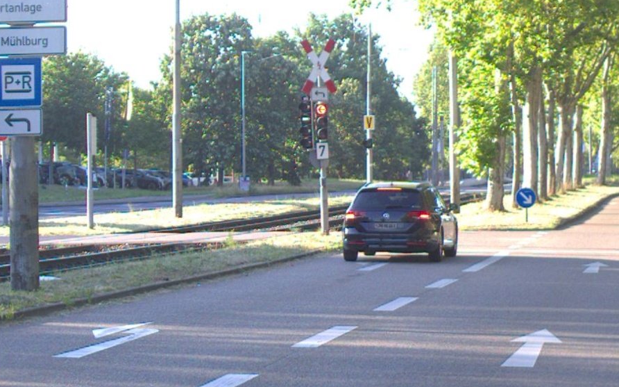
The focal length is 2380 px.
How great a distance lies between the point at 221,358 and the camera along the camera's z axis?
19.8m

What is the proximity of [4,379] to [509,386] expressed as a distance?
373 centimetres

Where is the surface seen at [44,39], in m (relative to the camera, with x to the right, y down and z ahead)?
(-3.16, -1.81, 28.29)

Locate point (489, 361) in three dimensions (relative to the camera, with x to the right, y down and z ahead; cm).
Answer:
(149, 138, 1966)

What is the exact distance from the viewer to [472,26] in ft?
262

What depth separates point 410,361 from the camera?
19.4m

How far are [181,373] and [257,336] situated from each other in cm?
420

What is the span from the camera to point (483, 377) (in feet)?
59.8

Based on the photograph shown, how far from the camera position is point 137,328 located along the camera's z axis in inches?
921

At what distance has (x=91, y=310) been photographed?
2607 centimetres

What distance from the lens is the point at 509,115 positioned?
260 ft

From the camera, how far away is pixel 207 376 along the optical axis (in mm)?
17861

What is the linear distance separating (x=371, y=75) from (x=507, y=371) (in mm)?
35328

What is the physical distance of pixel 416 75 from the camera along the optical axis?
54.0 m

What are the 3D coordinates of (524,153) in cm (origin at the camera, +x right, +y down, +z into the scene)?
(716, -133, 7926)

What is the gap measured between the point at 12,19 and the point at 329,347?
8860 mm

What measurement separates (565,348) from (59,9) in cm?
952
